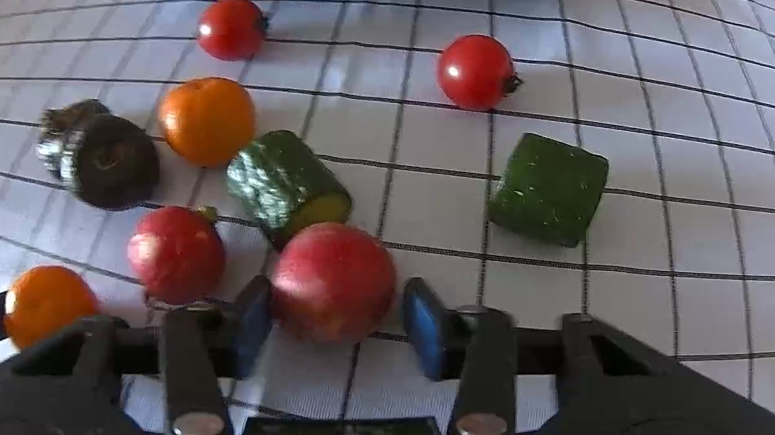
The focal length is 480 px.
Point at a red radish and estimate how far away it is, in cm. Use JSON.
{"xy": [332, 281], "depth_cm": 12.4}
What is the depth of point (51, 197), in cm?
21.4
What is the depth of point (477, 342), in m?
0.08
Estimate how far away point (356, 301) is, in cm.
12.5
